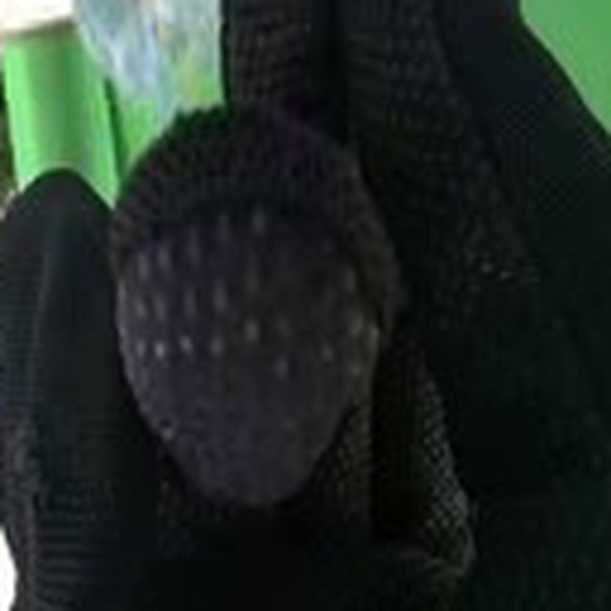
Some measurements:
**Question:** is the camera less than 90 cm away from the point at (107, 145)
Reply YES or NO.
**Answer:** NO

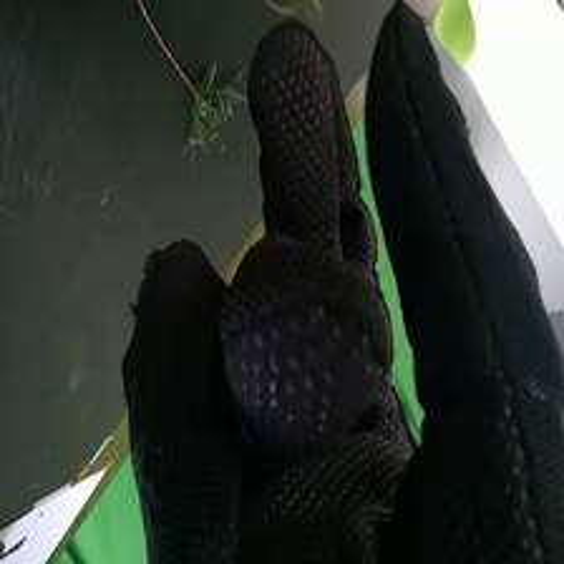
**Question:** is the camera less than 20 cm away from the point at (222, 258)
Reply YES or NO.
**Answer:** NO

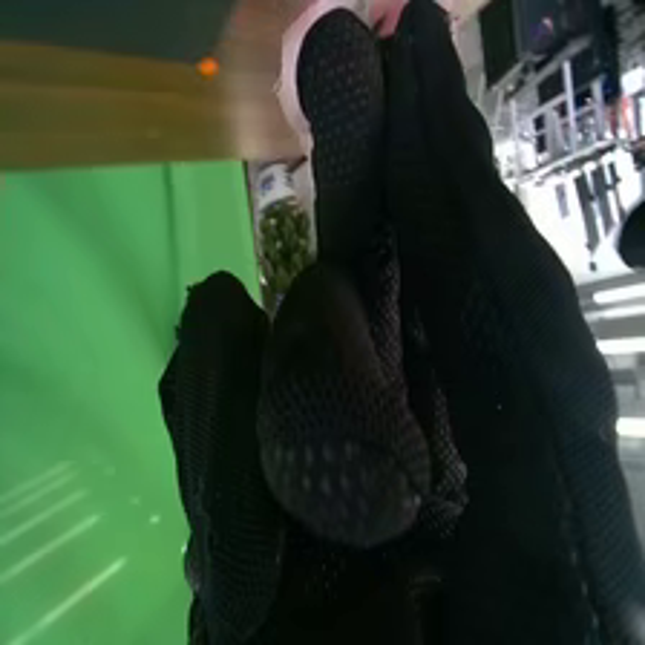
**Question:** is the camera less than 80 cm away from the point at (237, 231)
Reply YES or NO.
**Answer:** NO

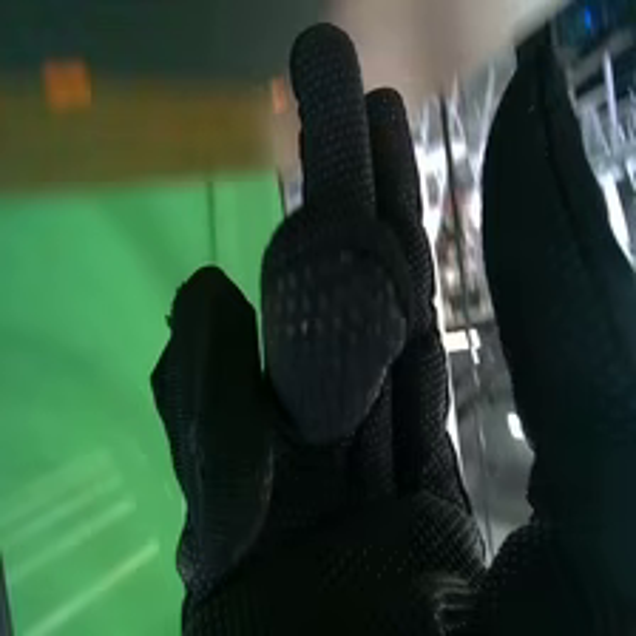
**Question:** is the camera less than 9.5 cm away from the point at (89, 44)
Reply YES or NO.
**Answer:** NO

